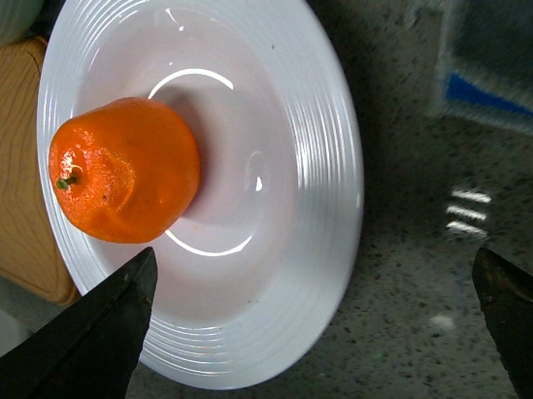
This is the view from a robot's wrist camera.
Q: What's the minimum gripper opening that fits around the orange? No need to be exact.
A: 7 cm
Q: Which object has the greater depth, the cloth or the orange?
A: the orange
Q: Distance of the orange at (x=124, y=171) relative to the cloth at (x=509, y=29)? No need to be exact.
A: 15 cm
